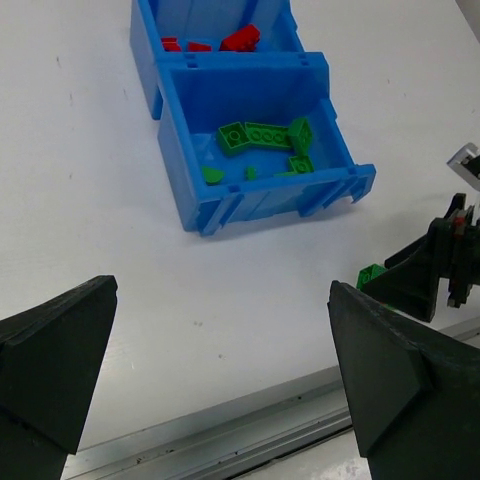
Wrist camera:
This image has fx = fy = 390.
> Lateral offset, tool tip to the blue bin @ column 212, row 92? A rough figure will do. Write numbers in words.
two centimetres left
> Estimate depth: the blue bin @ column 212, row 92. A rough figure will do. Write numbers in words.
forty-three centimetres
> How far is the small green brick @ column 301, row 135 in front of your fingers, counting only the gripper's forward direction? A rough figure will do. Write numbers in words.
thirty-five centimetres
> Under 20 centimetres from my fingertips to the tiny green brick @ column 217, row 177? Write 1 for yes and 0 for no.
0
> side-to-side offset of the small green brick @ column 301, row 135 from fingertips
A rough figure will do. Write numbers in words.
nine centimetres right
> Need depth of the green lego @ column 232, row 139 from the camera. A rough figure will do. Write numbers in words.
forty-nine centimetres
